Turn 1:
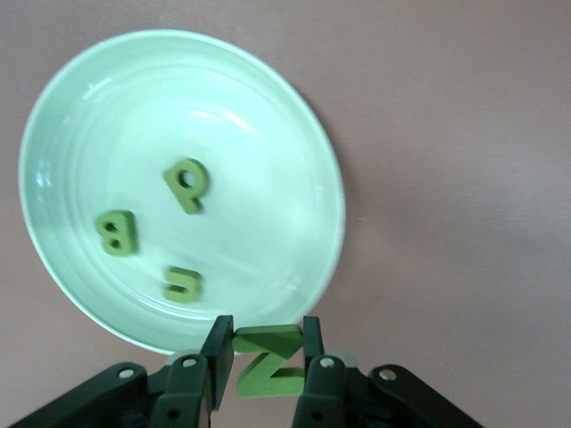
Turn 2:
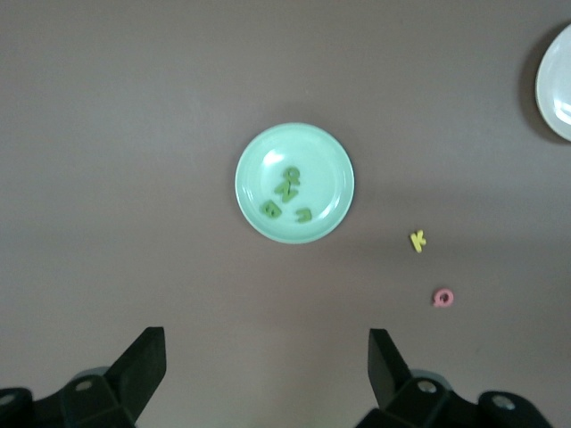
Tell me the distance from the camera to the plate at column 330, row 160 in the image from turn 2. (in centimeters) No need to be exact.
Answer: 59 cm.
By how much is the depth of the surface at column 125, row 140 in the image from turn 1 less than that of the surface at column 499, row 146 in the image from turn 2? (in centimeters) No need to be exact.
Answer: 37 cm.
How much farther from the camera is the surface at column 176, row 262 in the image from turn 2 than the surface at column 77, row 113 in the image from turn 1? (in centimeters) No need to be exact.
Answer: 43 cm.
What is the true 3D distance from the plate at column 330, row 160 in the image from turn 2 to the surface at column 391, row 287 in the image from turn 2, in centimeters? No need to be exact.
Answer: 26 cm.
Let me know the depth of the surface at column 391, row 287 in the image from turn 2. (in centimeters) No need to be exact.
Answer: 63 cm.
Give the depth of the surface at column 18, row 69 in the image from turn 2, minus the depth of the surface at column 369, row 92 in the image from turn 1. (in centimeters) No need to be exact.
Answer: 38 cm.
